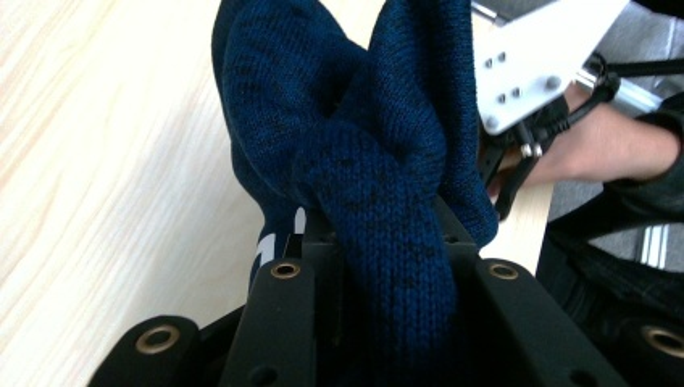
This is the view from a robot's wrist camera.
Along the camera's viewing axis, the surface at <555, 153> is 24.9 cm out.
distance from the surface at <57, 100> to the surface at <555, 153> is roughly 36.7 cm
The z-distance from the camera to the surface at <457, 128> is 10.8 cm.
